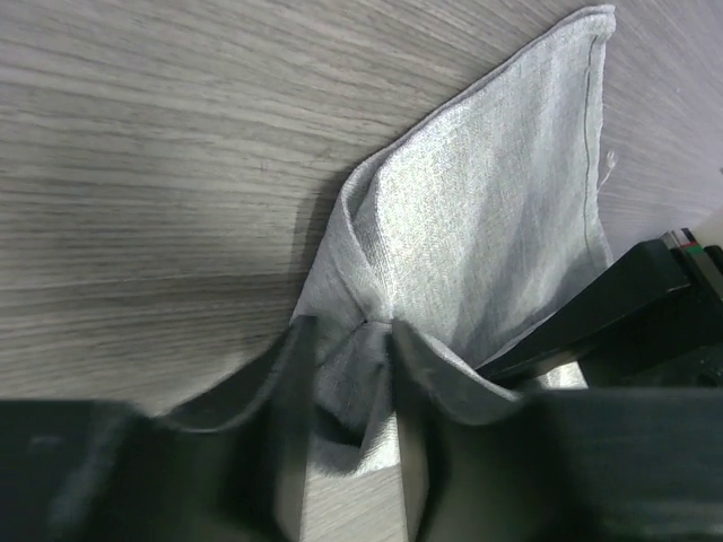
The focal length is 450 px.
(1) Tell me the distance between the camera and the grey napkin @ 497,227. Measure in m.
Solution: 0.221m
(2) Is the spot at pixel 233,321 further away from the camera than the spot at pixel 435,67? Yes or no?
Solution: no
